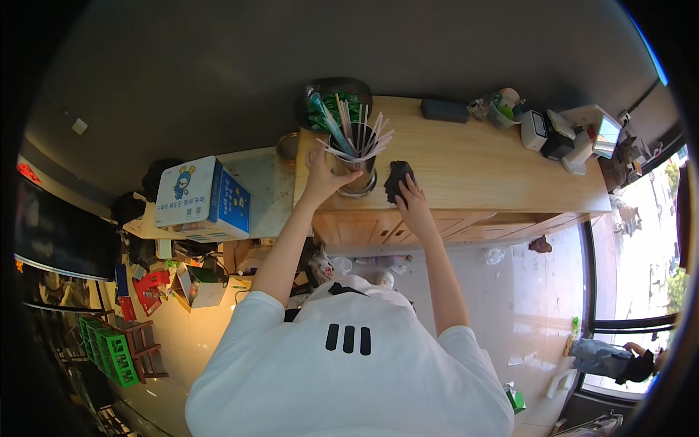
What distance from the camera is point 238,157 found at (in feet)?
2.958

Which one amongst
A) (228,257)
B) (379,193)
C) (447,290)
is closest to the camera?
(447,290)

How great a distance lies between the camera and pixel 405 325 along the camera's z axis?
308 millimetres

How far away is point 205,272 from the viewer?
1383mm

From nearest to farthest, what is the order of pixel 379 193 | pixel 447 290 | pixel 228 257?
pixel 447 290 < pixel 379 193 < pixel 228 257

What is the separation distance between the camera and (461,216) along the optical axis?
0.650m

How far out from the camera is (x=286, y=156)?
0.835 metres

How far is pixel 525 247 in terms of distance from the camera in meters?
1.643

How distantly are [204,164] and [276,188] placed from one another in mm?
340

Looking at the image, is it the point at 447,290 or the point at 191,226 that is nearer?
the point at 447,290

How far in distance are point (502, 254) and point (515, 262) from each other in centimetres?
24.5

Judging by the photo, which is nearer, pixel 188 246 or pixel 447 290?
pixel 447 290

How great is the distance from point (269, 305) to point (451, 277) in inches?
14.10

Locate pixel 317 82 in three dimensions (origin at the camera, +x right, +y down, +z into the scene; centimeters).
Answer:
(-10.5, -38.8, 55.2)

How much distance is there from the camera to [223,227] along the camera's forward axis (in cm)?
63.6

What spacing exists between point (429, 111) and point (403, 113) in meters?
0.084

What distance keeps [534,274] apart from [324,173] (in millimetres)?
2227

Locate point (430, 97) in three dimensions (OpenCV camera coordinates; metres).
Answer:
(0.238, -0.377, 0.599)

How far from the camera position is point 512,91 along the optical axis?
546mm

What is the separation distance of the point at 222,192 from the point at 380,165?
19.37 inches

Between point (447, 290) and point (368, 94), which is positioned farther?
point (368, 94)

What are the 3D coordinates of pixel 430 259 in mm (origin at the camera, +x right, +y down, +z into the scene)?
(158, 85, 436)

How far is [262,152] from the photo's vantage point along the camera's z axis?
913 mm
